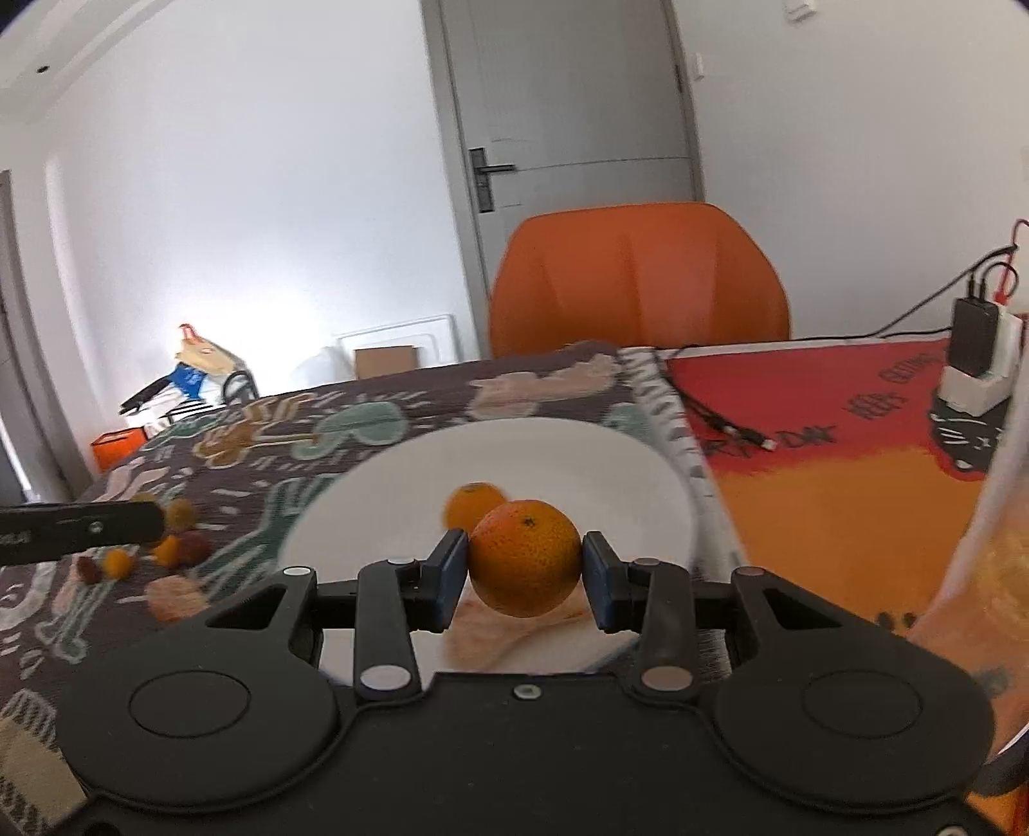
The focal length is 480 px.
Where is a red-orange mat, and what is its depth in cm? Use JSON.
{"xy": [837, 463], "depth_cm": 28.3}
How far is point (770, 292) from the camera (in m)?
0.656
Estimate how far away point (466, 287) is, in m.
1.675
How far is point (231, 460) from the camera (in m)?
0.408
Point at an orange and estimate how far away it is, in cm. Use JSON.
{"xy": [525, 560], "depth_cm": 11.9}
